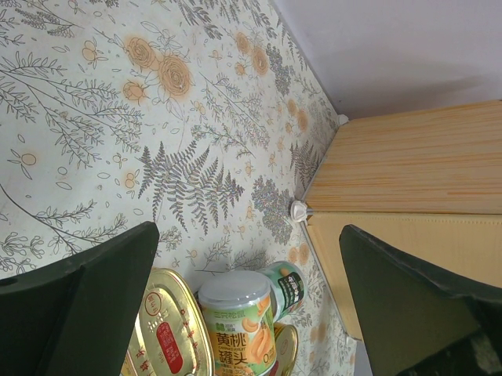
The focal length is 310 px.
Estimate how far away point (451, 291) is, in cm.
7.0
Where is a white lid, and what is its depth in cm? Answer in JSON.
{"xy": [232, 290], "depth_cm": 30.4}
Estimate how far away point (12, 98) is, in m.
0.200
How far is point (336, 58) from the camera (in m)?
0.583
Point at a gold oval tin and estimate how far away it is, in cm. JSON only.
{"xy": [169, 345], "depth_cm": 25.1}
